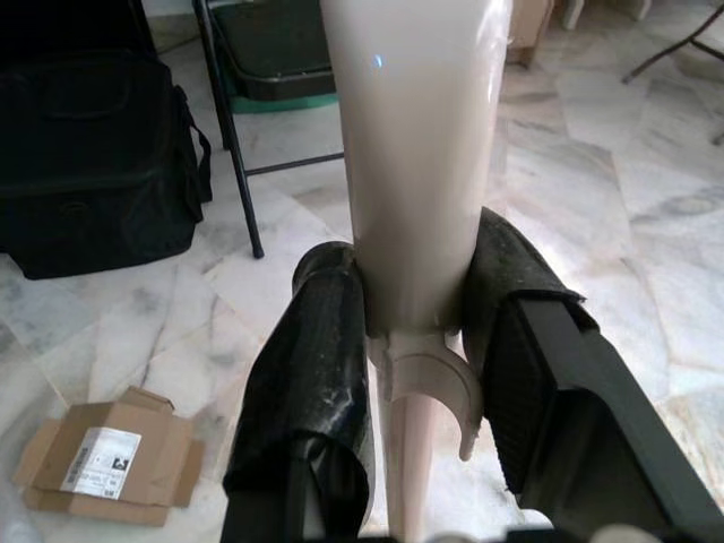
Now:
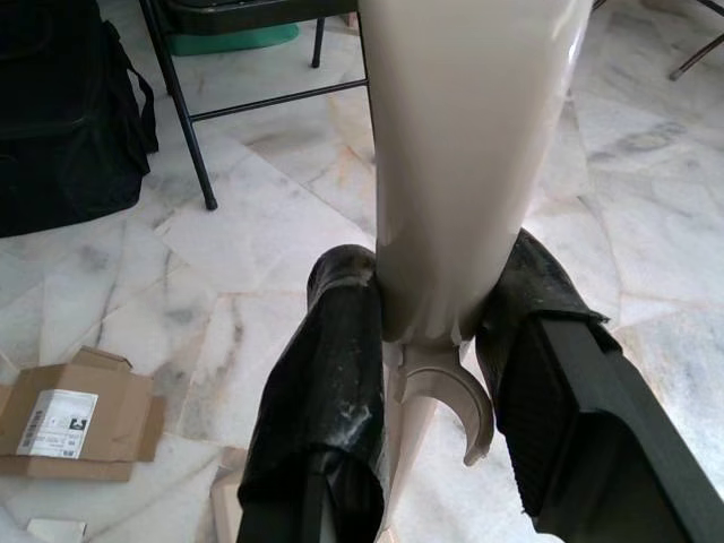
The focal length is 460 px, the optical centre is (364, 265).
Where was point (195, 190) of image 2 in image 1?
[244, 239]
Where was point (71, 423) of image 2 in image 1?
[114, 463]
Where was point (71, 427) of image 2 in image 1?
[114, 466]
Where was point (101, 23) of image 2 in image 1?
[172, 87]
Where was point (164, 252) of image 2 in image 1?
[211, 297]
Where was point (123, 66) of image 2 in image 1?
[187, 123]
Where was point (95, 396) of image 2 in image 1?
[138, 436]
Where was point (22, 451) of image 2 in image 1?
[66, 488]
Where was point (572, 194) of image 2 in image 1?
[615, 255]
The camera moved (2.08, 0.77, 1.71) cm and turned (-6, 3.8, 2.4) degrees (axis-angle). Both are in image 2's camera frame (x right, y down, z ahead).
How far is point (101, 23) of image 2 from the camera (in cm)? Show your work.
In image 1: (172, 87)
Lens distortion: small
With the camera's turn undone = (172, 87) rotated by (6, -3.8, -2.4) degrees = (116, 32)
Shift in x = 116 - 101 = 15 px
Pixels from centre = 116 - 364 = -248 px
Depth = (focal length × move right - pixels from centre × move ahead) / shift = (460 × 2.08 - (-248) × 1.71) / 15 = (956.8 - (-424.08)) / 15 = 1380.88 / 15 = 92.1 cm
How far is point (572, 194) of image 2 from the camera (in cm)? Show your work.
In image 1: (615, 255)
Lens distortion: small
With the camera's turn undone = (615, 255) rotated by (6, -3.8, -2.4) degrees = (577, 198)
Shift in x = 577 - 572 = 5 px, too small to triangulate
Depth by eye ≈ 108.4 cm
